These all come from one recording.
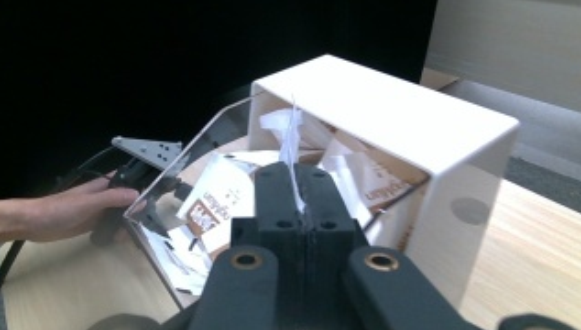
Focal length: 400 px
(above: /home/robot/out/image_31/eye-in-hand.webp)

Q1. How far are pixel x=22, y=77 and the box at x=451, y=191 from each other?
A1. about 30.7 inches

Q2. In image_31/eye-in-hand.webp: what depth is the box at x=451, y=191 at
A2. about 7.4 inches

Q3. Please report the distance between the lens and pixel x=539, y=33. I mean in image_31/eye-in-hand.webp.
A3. about 61.1 inches

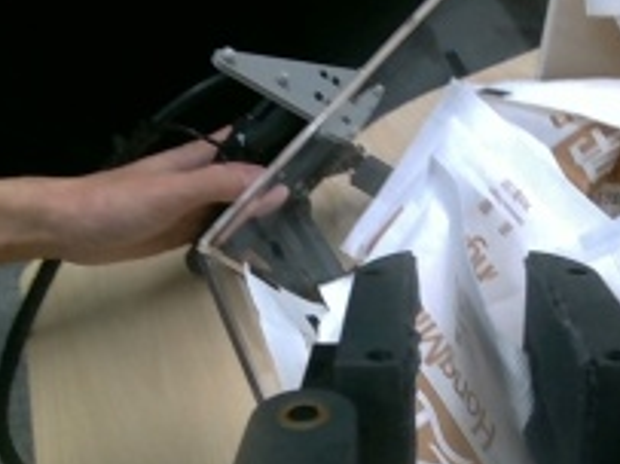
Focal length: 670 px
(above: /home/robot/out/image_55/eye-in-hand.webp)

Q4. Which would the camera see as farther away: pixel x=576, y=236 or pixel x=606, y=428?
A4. pixel x=576, y=236

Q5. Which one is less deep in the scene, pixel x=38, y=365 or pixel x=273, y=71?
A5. pixel x=273, y=71

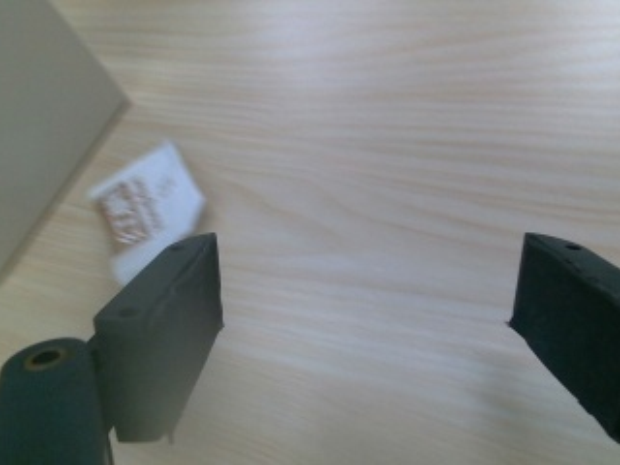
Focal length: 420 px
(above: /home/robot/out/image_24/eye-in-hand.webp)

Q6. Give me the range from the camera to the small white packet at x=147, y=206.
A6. about 8.0 inches

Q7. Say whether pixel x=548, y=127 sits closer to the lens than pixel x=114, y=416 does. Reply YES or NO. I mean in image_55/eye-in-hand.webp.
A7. YES

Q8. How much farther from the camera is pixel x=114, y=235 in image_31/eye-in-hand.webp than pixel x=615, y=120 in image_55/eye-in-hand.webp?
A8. 15.4 inches

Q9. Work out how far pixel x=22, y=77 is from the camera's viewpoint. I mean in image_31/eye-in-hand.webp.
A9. about 27.3 inches

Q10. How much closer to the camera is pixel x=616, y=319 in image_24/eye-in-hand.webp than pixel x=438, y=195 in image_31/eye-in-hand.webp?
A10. 4.4 inches

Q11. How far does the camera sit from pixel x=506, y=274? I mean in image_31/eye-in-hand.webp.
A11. about 17.3 inches

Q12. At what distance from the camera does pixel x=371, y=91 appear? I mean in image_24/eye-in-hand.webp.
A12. about 8.3 inches

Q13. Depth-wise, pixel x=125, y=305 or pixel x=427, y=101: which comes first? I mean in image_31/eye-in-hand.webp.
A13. pixel x=427, y=101

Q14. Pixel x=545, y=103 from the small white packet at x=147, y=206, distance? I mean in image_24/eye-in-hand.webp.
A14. about 7.4 inches

